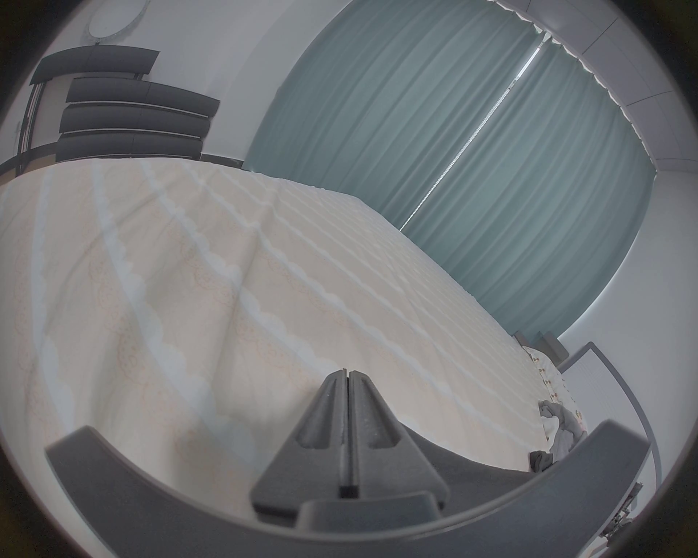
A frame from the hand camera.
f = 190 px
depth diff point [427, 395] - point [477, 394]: -56 mm.
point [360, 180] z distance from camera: 1341 mm.
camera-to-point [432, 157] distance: 1097 mm.
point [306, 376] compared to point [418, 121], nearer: Point [306, 376].
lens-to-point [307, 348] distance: 144 mm.
